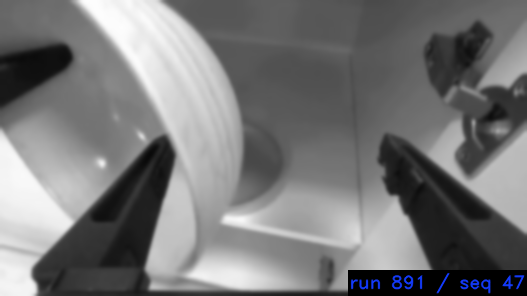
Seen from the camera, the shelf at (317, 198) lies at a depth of thirty-five centimetres.
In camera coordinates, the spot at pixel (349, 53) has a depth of fifty-seven centimetres.
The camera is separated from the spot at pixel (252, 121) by forty-five centimetres.
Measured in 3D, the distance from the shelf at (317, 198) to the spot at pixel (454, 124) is twenty-one centimetres.
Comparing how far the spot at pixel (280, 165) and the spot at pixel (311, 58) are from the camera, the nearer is the spot at pixel (280, 165).
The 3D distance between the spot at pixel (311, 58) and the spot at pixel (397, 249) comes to forty-four centimetres.
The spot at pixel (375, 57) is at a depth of thirty-nine centimetres.
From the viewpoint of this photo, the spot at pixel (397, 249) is twenty-two centimetres away.
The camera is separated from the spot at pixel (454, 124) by sixteen centimetres.
